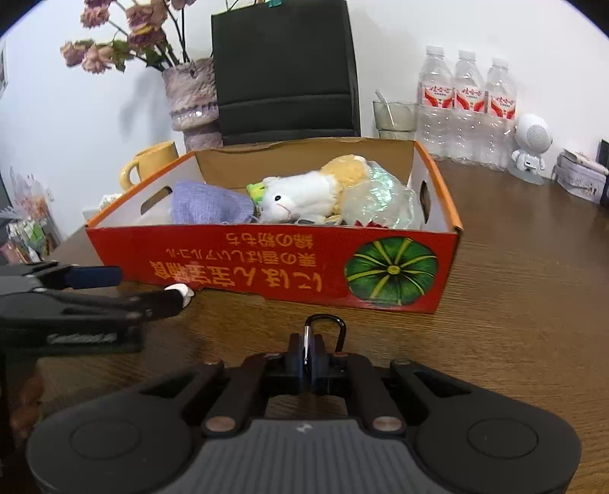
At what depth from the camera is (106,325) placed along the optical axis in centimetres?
10.9

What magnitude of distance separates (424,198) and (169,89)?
0.538m

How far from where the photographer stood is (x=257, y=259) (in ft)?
0.632

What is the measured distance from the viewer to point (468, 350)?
165mm

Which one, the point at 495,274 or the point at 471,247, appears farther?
the point at 471,247

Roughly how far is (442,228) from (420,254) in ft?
0.108

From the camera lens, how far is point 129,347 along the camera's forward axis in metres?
0.121

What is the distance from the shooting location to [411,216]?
0.230m

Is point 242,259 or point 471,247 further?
point 471,247

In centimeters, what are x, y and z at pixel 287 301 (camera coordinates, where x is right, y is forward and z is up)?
(-1.4, 21.8, -2.2)

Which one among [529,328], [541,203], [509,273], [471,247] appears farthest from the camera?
[541,203]

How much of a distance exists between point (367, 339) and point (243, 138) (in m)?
0.457

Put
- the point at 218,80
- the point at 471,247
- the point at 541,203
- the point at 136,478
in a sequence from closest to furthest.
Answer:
the point at 136,478 < the point at 471,247 < the point at 541,203 < the point at 218,80

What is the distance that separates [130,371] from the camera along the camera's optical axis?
177 mm

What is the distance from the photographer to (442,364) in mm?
161

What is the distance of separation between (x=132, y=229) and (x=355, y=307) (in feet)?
0.625

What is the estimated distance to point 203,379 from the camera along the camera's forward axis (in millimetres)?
75

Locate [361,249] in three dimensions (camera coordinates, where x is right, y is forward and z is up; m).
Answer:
(0.033, 0.167, 0.015)

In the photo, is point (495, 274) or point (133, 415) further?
point (495, 274)

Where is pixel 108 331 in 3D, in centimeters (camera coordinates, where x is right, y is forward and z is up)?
(-9.6, 11.1, -2.8)

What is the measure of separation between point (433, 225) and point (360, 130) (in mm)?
381

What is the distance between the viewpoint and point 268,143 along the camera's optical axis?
359mm

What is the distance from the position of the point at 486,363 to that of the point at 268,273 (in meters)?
0.165
